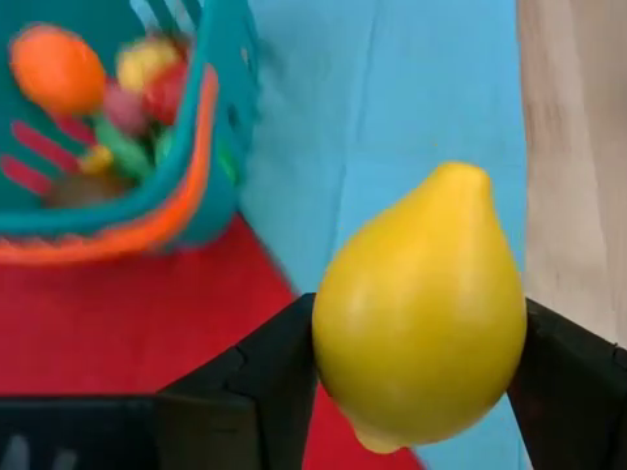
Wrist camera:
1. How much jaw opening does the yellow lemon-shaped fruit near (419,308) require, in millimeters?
About 41 mm.
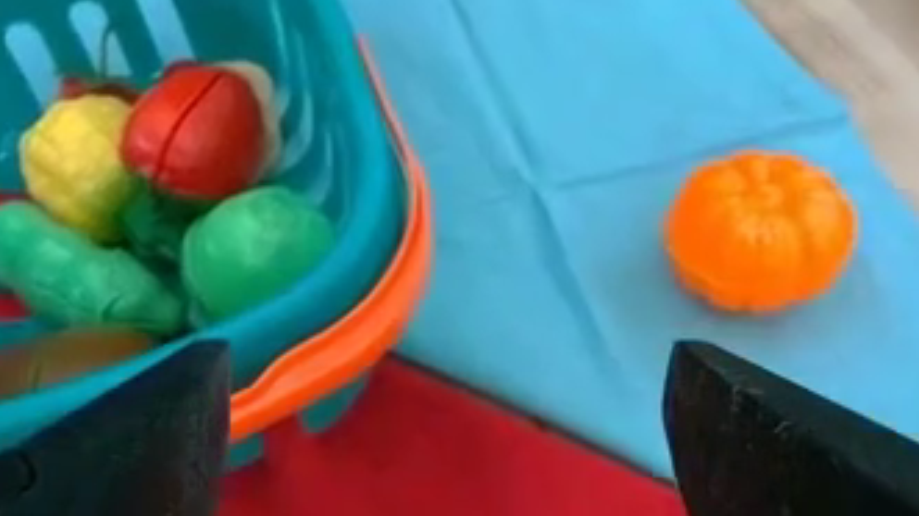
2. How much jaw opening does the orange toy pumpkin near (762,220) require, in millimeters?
About 52 mm.
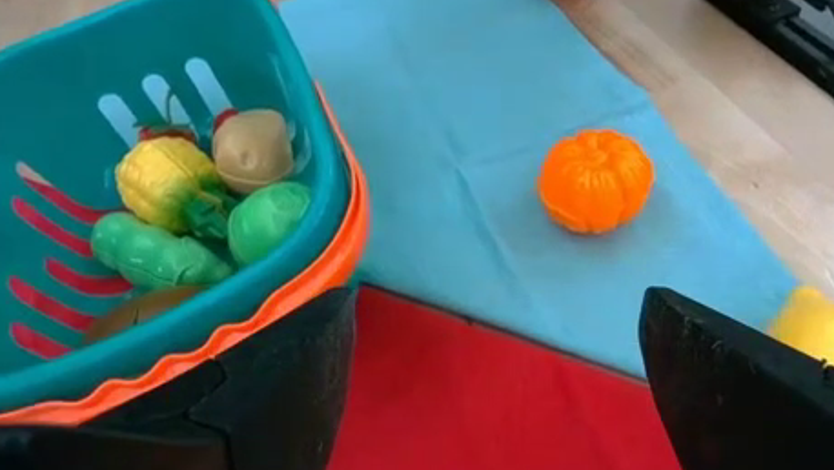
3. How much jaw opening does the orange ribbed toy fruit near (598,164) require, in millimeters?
About 51 mm.
